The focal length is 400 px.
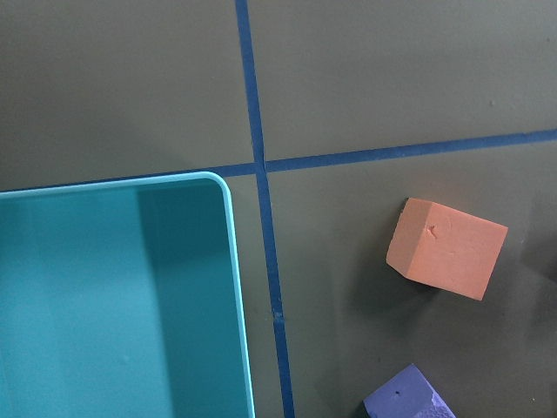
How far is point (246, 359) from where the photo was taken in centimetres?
26.9

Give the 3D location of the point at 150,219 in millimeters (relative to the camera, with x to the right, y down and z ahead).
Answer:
(-111, 7, 349)

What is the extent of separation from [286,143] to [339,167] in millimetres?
51

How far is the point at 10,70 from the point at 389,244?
1.160 feet

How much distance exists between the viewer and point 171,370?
1.199ft

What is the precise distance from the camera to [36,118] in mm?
338

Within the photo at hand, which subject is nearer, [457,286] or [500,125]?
[457,286]

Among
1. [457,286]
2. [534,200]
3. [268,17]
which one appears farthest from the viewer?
[534,200]

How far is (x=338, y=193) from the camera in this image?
356mm

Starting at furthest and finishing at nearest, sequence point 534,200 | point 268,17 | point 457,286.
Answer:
point 534,200
point 268,17
point 457,286

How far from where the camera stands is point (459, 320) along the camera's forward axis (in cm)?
37.4

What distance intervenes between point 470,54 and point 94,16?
31.6 centimetres

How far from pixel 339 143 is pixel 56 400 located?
34.3cm

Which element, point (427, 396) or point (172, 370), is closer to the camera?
point (427, 396)

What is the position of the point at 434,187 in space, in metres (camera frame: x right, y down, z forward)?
(0.138, -0.021, 0.358)

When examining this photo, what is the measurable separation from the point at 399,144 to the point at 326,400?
244 mm

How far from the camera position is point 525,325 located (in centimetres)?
37.7

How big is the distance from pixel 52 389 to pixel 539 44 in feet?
1.725

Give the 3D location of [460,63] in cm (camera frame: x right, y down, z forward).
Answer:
(15.6, -12.7, 34.7)

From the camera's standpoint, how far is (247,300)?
1.193ft

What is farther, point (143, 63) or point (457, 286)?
point (143, 63)

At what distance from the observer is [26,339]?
357 mm

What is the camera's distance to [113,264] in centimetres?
35.2
